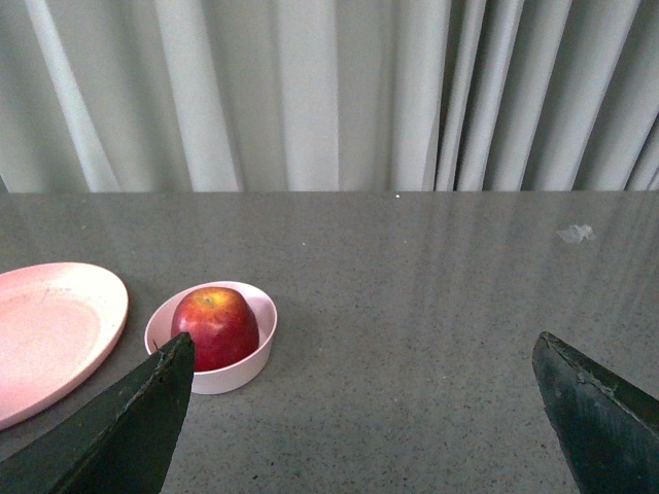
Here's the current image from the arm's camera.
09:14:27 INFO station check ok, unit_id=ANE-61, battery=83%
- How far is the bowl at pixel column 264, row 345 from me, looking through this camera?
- ~36.7 cm
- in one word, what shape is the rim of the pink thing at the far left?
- round
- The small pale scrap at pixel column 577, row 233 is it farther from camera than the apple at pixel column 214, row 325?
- Yes
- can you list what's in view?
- there's a red apple in a pink bowl, a pink plate, a small pale scrap, a dark table, a curtain and two gripper jaws.
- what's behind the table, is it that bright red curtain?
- it's pale grey, not red
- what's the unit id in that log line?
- the unit id is ANE-61.
